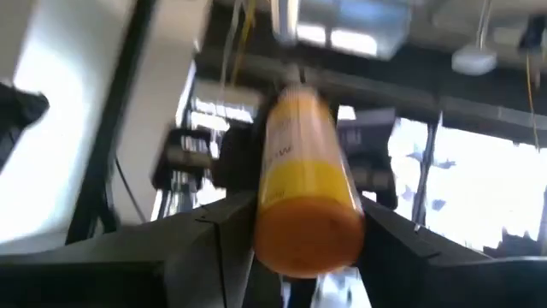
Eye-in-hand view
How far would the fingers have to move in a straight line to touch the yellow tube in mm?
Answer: 24 millimetres in a straight line.
